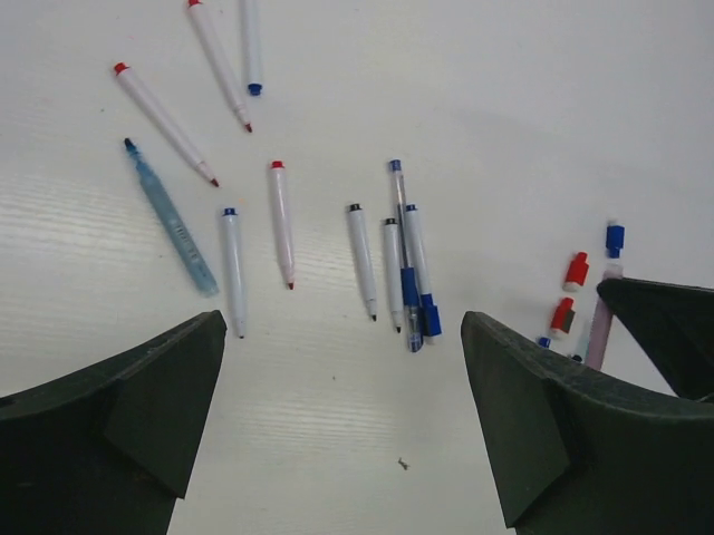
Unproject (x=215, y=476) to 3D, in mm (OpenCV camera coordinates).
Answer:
(-92, 130, 278)

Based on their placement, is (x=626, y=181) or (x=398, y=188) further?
(x=626, y=181)

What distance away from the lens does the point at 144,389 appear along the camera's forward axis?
97 millimetres

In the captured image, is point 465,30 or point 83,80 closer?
point 83,80

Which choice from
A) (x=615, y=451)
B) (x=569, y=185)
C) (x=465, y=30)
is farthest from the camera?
(x=569, y=185)

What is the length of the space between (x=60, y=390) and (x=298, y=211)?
0.765 ft

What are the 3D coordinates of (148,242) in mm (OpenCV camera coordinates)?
(-128, -19, 264)

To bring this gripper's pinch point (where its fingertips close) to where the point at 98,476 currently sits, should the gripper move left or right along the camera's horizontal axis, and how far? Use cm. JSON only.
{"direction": "left", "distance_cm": 4.3}

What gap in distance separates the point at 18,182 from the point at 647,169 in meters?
0.57

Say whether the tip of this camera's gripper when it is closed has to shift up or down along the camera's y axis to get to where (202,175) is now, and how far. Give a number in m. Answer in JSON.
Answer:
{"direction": "up", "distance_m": 0.079}

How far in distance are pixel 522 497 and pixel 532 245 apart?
336 millimetres

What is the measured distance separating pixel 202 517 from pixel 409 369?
17.4 centimetres

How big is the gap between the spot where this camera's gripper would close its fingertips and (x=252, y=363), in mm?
161

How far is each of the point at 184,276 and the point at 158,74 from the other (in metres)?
0.13

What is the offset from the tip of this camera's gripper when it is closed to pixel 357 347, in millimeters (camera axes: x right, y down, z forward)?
(4, 38, 173)

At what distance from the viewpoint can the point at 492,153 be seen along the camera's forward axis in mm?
384

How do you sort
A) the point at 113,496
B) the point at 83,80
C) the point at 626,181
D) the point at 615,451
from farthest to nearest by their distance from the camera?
the point at 626,181
the point at 83,80
the point at 113,496
the point at 615,451

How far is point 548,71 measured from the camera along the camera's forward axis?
417 millimetres

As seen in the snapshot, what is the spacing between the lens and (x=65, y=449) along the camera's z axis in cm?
7.1

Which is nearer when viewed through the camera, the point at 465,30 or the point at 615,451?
the point at 615,451

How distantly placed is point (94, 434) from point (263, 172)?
0.782ft

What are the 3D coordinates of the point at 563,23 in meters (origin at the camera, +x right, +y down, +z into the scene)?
(0.202, -0.248, 0.428)

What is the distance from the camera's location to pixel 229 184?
285mm

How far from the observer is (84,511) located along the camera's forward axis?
0.08 meters

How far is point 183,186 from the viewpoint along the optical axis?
273 millimetres

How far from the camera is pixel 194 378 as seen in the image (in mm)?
125

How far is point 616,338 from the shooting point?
1.476 ft
